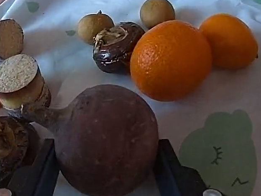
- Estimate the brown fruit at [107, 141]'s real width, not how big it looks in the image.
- About 4.3 cm.
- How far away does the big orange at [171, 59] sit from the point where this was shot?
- About 12.2 cm.
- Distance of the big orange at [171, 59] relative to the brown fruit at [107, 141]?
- About 5.4 cm.
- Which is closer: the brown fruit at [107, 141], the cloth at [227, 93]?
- The brown fruit.
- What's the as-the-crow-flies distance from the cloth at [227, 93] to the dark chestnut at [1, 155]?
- About 13.2 cm.
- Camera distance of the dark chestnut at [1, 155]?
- About 12.2 cm.
